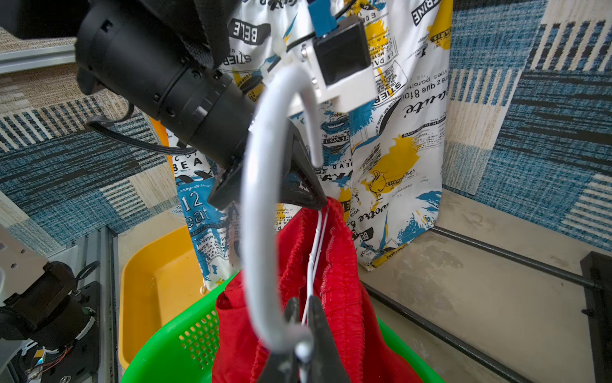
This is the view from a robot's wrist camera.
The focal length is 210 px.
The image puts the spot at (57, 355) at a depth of 35.0 centimetres.
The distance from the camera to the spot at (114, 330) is 39.9 centimetres.
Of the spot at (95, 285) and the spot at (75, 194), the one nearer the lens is the spot at (95, 285).
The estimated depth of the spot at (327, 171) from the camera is 38.5 centimetres.
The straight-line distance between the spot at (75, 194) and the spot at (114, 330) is 38.0 centimetres.
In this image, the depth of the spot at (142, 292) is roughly 41.4 centimetres.
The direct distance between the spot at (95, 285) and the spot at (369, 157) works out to 62.3 centimetres.
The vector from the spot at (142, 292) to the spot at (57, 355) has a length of 13.0 centimetres.
